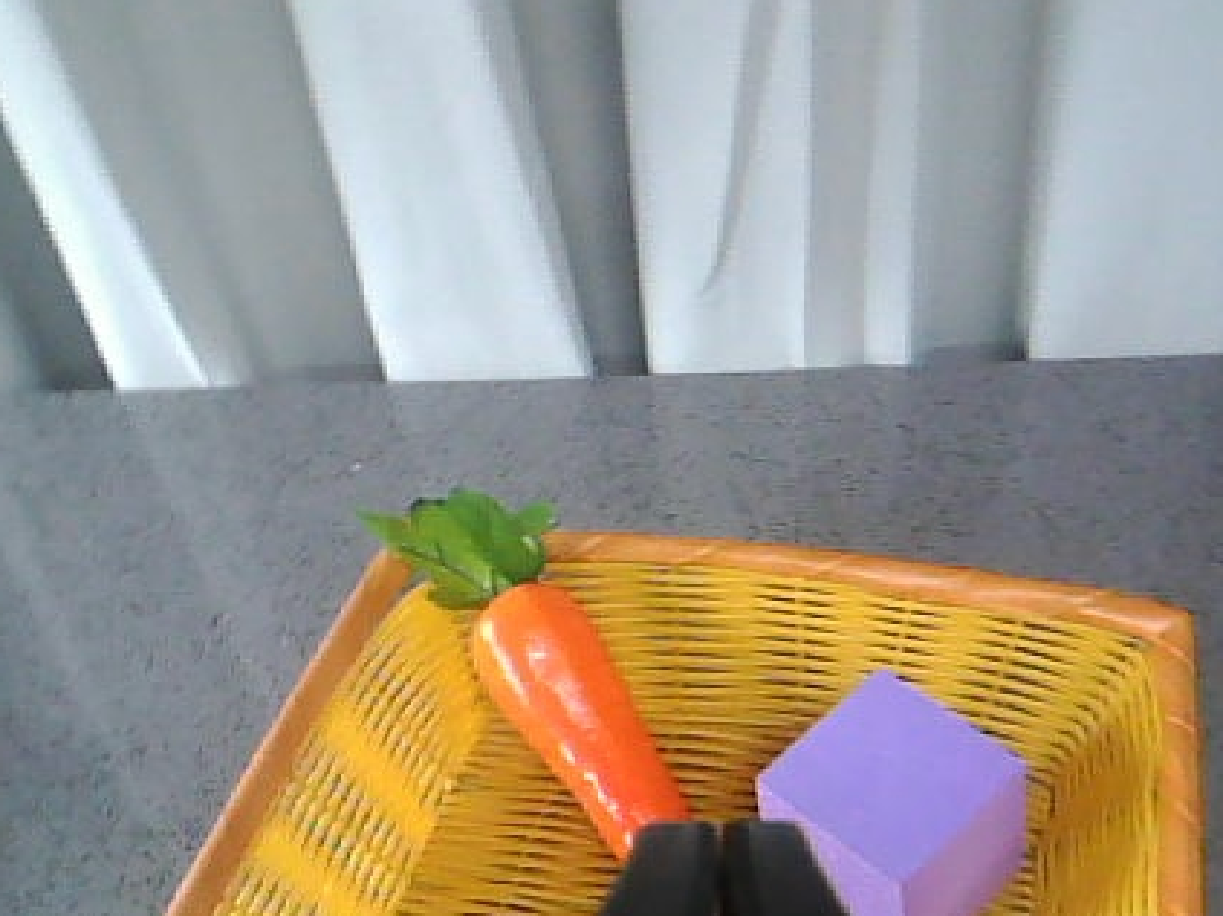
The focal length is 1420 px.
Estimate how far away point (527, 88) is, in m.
0.597
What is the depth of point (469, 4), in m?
0.541
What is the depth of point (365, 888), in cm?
47.5
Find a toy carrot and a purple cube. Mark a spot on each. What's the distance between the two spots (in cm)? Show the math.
Toy carrot: pixel (542, 663), depth ≈ 48.0 cm
Purple cube: pixel (909, 801), depth ≈ 42.9 cm
Offset across the image ≈ 12.3 cm
Depth offset = 48.0 - 42.9 = 5.1 cm
Distance = sqrt(offset across the image^2 + depth offset^2) = sqrt(12.3^2 + 5.1^2) = 13.3 cm
